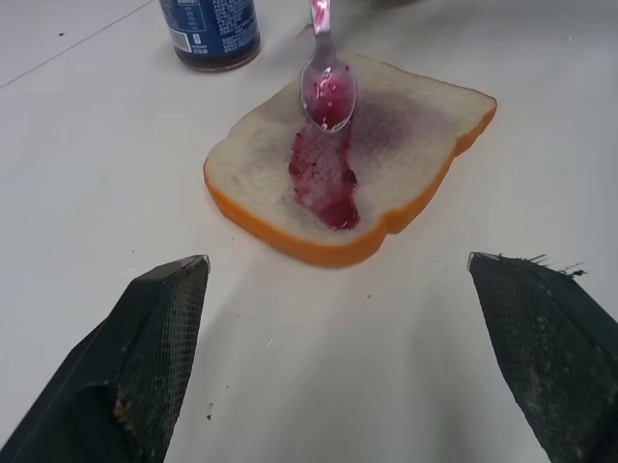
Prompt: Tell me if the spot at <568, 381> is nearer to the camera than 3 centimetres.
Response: Nope

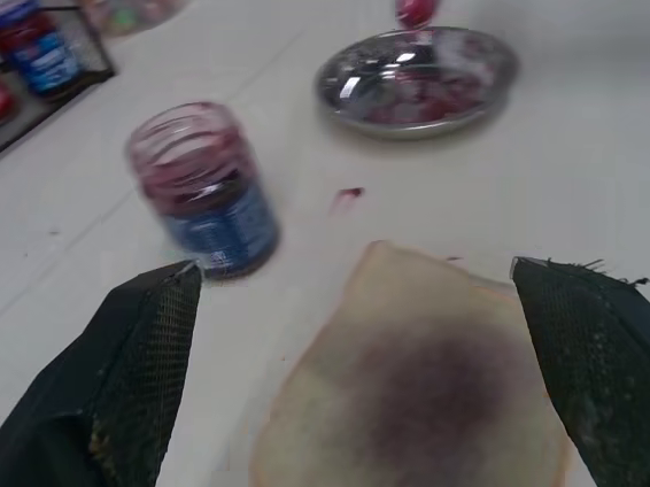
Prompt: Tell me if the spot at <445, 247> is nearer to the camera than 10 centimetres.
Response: Nope

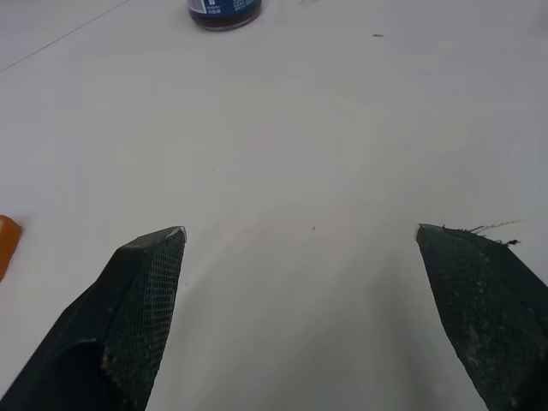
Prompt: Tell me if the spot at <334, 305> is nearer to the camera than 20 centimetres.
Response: Yep

